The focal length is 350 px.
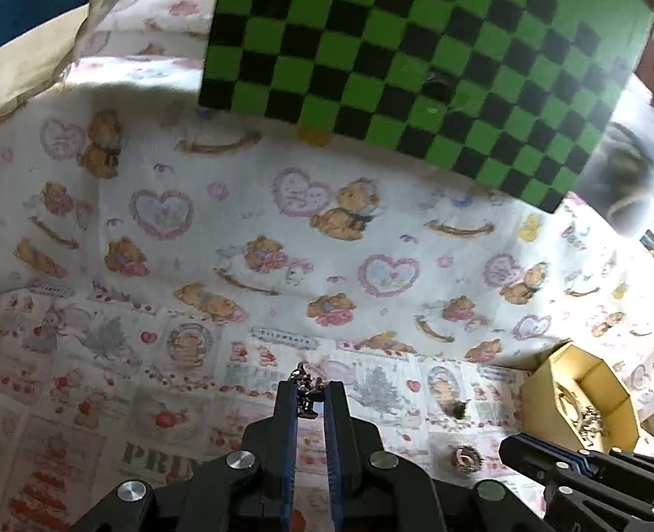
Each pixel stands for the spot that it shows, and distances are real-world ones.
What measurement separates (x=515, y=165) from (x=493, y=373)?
0.184 metres

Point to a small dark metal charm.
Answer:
(306, 390)

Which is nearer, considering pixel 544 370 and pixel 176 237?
pixel 176 237

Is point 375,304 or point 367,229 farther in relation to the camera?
point 375,304

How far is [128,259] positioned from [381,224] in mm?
149

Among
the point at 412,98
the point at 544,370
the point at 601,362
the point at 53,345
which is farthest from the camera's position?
the point at 601,362

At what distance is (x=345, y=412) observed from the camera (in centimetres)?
9.7

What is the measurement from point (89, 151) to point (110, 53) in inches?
4.85

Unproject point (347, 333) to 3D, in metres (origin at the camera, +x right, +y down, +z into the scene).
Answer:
(0.014, 0.046, 0.237)

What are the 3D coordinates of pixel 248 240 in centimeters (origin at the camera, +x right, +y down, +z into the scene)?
(-4.2, -1.4, 18.6)

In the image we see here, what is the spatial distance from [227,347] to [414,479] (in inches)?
6.30

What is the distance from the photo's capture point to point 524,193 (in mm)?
148

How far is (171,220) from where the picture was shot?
175mm

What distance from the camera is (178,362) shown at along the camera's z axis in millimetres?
187

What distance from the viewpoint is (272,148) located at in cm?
15.5

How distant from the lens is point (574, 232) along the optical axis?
0.186 meters

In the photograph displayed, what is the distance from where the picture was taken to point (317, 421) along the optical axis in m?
0.186

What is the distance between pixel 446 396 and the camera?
0.746 feet
